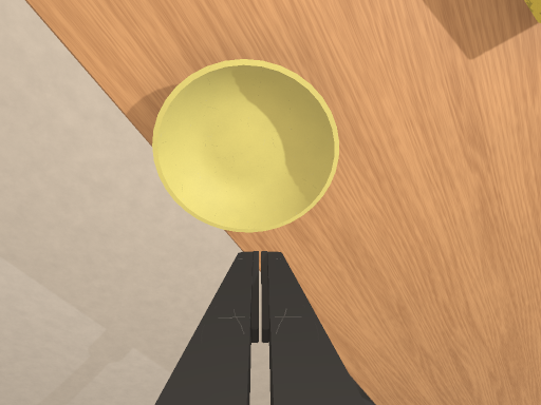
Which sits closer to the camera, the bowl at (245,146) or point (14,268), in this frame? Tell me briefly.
Depth-wise, of the bowl at (245,146) and point (14,268), the nearer is the bowl at (245,146).
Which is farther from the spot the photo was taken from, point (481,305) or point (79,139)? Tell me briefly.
Between point (481,305) and point (79,139), the one lying at greater depth is point (79,139).
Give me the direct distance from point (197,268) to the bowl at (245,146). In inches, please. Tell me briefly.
The vector from point (197,268) to the bowl at (245,146) has a length of 54.1 inches.
